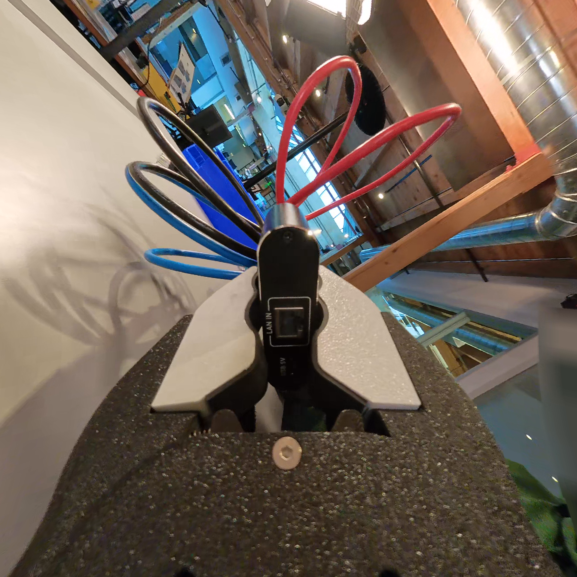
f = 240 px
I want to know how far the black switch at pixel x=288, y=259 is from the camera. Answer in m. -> 0.09 m
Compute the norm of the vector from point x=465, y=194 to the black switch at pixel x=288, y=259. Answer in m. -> 3.66 m
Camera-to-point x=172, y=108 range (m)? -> 2.04 m
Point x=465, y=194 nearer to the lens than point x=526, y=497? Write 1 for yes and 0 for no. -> 0
